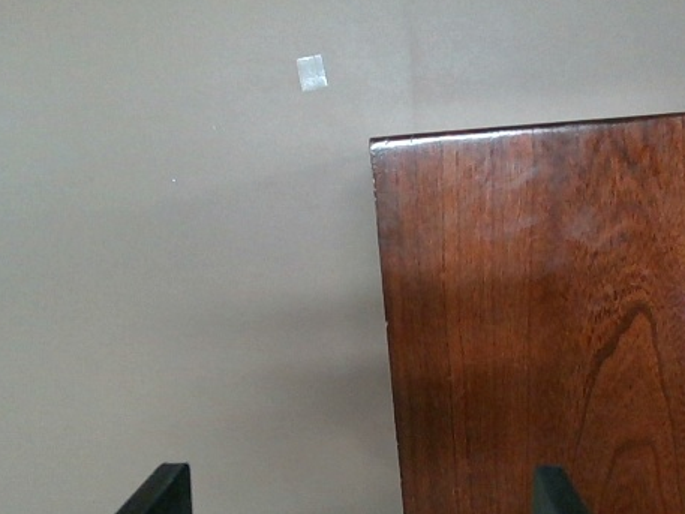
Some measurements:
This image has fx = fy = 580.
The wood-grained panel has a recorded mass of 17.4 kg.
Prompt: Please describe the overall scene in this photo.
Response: A glossy, reddish-brown panel with a visible wood grain occupies the right side of the view, against a plain greyish-beige surface. A small, pale, shiny square lies on the plain surface near the top, and two dark gripper tips are visible at the bottom edge.

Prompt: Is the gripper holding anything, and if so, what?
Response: No object is visible between the gripper tips, so it does not appear to be holding anything.

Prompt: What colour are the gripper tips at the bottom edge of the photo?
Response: Black

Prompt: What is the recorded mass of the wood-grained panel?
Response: The recorded mass of the wood-grained panel is 17.4 kg.

Prompt: How far into the scene is pixel (x=216, y=47), counting from the camera? Give it in centimeters.
Response: Around 55.1 cm.

